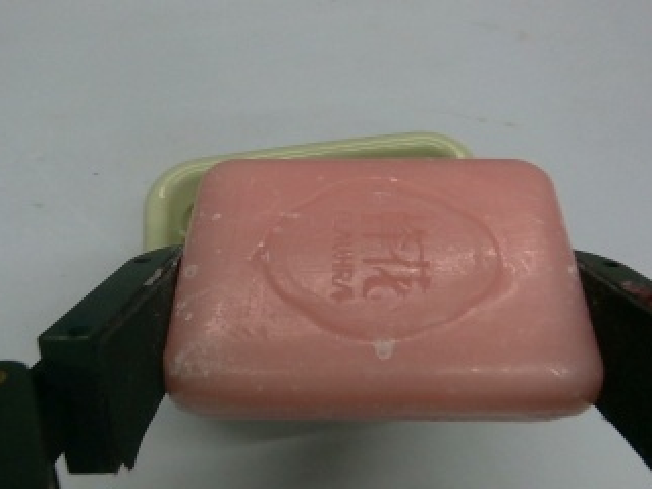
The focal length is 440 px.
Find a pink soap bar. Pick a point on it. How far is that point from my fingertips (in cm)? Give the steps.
Where the fingertips would meet: pixel (361, 274), depth ≈ 11.4 cm
Pink soap bar: pixel (379, 300), depth ≈ 7.9 cm
Forward = object depth - fingertip depth = 7.9 - 11.4 = -3.5 cm
Right of the fingertips ≈ 0.0 cm
Down from the fingertips ≈ 0.2 cm
Total distance = √(forward² + right² + down²) = √((-3.5)² + 0.0² + 0.2²) = 3.5 cm
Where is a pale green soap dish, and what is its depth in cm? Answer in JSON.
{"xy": [172, 194], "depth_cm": 15.7}
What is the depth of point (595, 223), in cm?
19.1
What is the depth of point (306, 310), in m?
0.078
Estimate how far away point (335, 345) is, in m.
0.075
